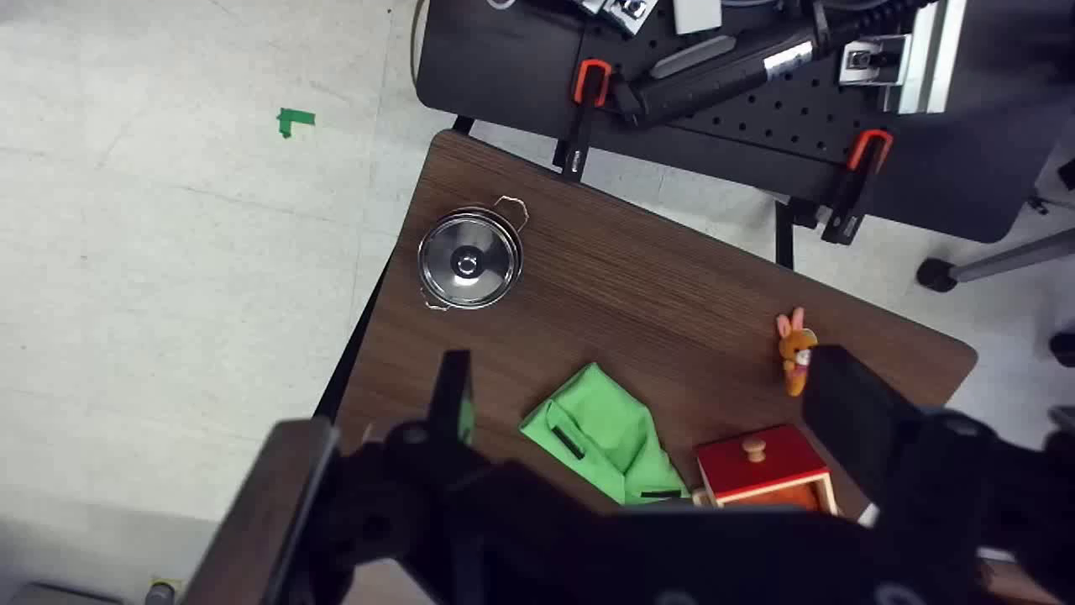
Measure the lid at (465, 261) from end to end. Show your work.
Actual size ≈ 9.8 cm
Edges: (430, 292), (507, 227)
Size in the image = √((507 − 430)² + (292 − 227)²) = 101 px
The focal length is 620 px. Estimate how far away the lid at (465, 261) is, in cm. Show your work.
Depth = focal length × actual size / size in the image = 620 × 9.8 / 101 = 60.2 cm
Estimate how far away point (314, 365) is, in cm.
150.3
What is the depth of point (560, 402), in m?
0.656
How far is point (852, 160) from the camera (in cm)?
56.5
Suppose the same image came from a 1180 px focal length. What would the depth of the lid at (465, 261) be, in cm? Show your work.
Depth = focal length × actual size / size in the image = 1180 × 9.8 / 101 = 114.5 cm
